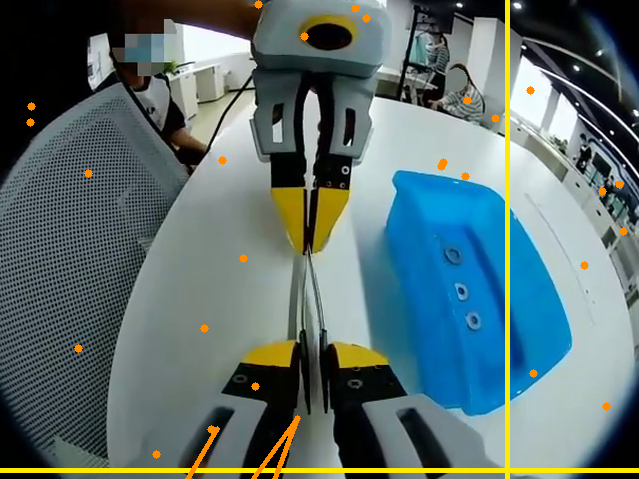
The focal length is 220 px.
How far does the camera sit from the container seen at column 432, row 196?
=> About 0.174 meters.
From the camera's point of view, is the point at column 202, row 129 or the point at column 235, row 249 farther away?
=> The point at column 202, row 129.
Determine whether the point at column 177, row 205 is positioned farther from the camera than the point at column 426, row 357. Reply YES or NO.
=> YES.
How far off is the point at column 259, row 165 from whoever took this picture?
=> About 0.250 meters.
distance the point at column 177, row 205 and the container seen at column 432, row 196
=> About 0.245 meters.
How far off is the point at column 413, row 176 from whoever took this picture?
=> About 0.161 meters.
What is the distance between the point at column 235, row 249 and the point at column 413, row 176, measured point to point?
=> About 0.151 meters.
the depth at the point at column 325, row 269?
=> About 0.161 meters.
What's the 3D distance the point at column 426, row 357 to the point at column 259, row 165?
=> About 0.251 meters.
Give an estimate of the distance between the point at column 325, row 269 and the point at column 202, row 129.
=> About 2.807 meters.
